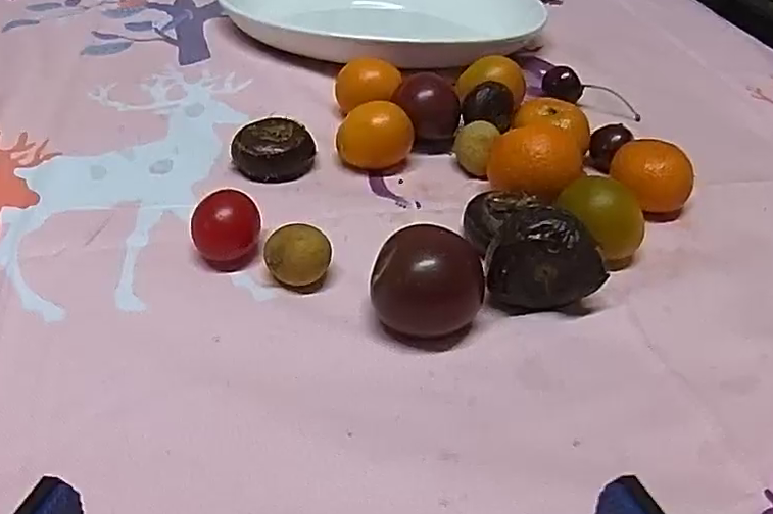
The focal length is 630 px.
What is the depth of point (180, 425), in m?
0.199
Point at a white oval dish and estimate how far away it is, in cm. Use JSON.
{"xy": [337, 9], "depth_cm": 48.7}
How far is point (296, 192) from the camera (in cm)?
29.7
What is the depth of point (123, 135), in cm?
34.0
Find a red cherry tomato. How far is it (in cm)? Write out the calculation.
Location: (224, 225)
Opposite edges: (225, 189), (225, 264)
Apparent size = 264 - 189 = 75 px
True size ~ 3.1 cm
Distance = focal length * true size / apparent size = 630 * 3.1 / 75 = 26.0 cm
